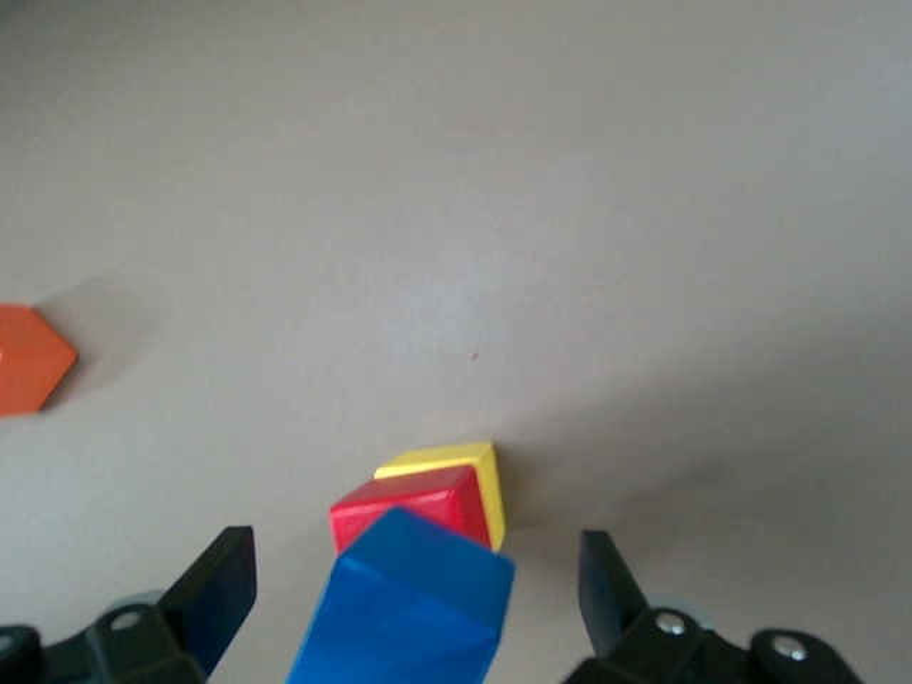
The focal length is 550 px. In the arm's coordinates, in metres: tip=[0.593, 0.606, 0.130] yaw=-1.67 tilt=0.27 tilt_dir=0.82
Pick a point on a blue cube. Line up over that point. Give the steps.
Blue cube: pixel (405, 613)
Going straight down, the gripper lands at: (423, 544)
Offset right in the image ~ 0.002 m
Offset up in the image ~ -0.010 m
Image right, in the arm's axes = (cos(yaw), sin(yaw)) = (cos(-1.67), sin(-1.67)) = (-0.099, -0.995)
Image up, in the arm's axes = (-sin(yaw), cos(yaw)) = (0.995, -0.099)
Move = offset right * image right + offset up * image up = 0.002 * (-0.099, -0.995) + (-0.010) * (0.995, -0.099) = (-0.010, -0.001) m
Goal = tip + move = (0.593, 0.606) + (-0.010, -0.001) = (0.583, 0.605) m
Length of the move = sqrt((-0.010)**2 + (-0.001)**2) = 0.010 m
Lined up before moving (within 0.02 m)? 0.010 < 0.02, so yes
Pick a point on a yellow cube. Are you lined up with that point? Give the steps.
Yellow cube: pixel (482, 469)
Going straight down, the gripper lands at: (423, 544)
Offset right in the image ~ 0.002 m
Offset up in the image ~ 0.007 m
Image right, in the arm's axes = (cos(yaw), sin(yaw)) = (cos(-1.67), sin(-1.67)) = (-0.099, -0.995)
Image up, in the arm's axes = (-sin(yaw), cos(yaw)) = (0.995, -0.099)
Move = offset right * image right + offset up * image up = 0.002 * (-0.099, -0.995) + 0.007 * (0.995, -0.099) = (0.007, -0.003) m
Goal = tip + move = (0.593, 0.606) + (0.007, -0.003) = (0.600, 0.603) m
Length of the move = sqrt(0.007**2 + (-0.003)**2) = 0.008 m
Lined up (within 0.02 m)? 0.008 < 0.02, so yes
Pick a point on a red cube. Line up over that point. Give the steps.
Red cube: pixel (438, 496)
Going straight down, the gripper lands at: (423, 544)
Offset right in the image ~ -0.005 m (measured in the arm's xy plane; from this camera angle, the point appears right of the landing spot)
Offset up in the image ~ 0.007 m
Image right, in the arm's axes = (cos(yaw), sin(yaw)) = (cos(-1.67), sin(-1.67)) = (-0.099, -0.995)
Image up, in the arm's axes = (-sin(yaw), cos(yaw)) = (0.995, -0.099)
Move = offset right * image right + offset up * image up = -0.005 * (-0.099, -0.995) + 0.007 * (0.995, -0.099) = (0.007, 0.004) m
Goal = tip + move = (0.593, 0.606) + (0.007, 0.004) = (0.600, 0.610) m
Length of the move = sqrt(0.007**2 + 0.004**2) = 0.008 m
Lined up before moving (within 0.02 m)? 0.008 < 0.02, so yes
